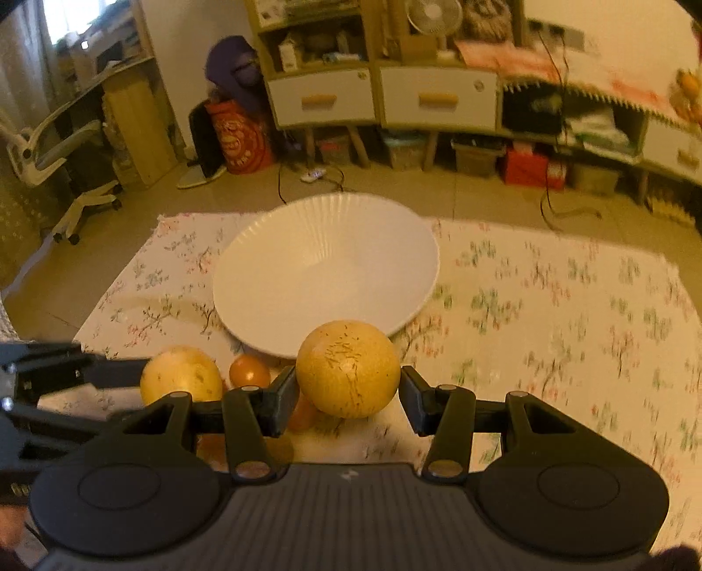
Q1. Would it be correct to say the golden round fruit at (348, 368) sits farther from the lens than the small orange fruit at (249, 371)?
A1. no

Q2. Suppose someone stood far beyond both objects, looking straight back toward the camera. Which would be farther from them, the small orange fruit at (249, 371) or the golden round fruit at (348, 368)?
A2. the golden round fruit

